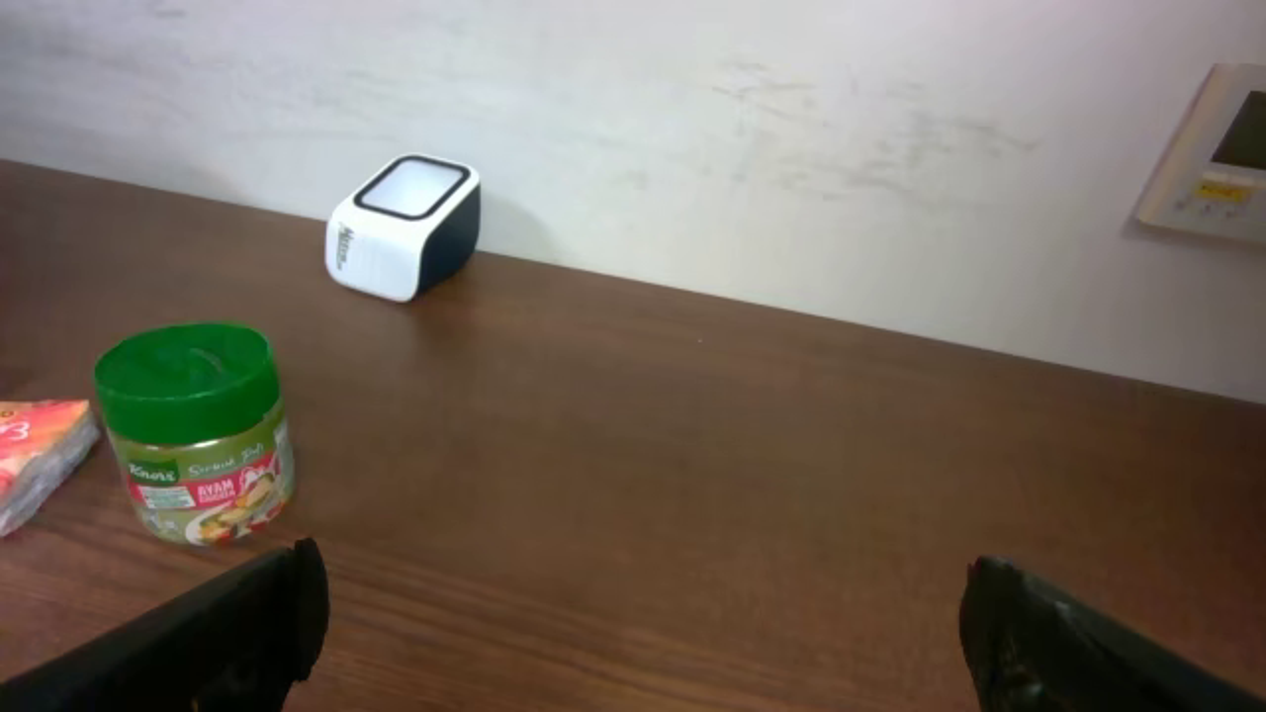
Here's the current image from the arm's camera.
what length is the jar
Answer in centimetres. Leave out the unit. 9.9
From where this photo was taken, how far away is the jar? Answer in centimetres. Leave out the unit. 26.7
